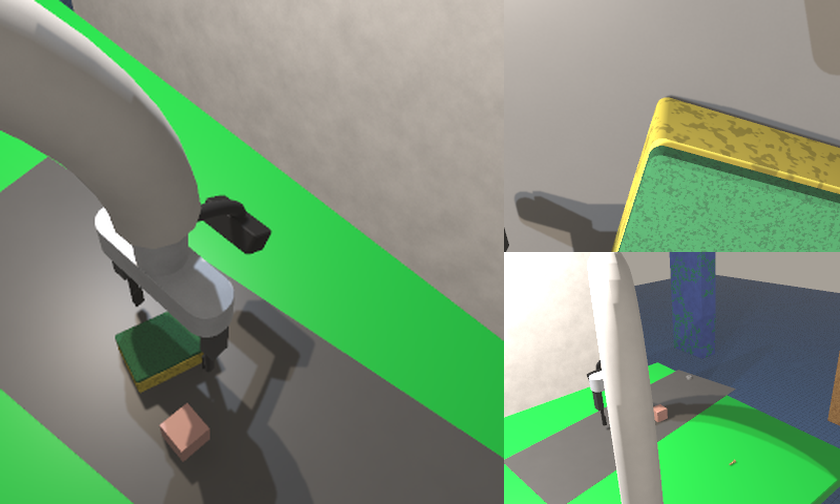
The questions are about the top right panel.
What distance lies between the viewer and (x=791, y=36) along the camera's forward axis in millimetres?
110

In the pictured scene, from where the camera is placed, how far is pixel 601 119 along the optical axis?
0.402 feet

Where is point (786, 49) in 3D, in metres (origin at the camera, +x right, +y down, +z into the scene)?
(0.028, -0.019, 0.112)

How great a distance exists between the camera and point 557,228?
0.141 meters

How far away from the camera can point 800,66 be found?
0.114 metres

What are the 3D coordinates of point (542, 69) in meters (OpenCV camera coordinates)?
(-0.033, -0.014, 0.117)

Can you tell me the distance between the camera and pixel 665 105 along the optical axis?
112 millimetres

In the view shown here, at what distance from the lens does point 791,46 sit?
0.365 feet

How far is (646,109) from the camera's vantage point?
121 mm

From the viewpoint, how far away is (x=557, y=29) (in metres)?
0.112

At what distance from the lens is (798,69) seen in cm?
11.4
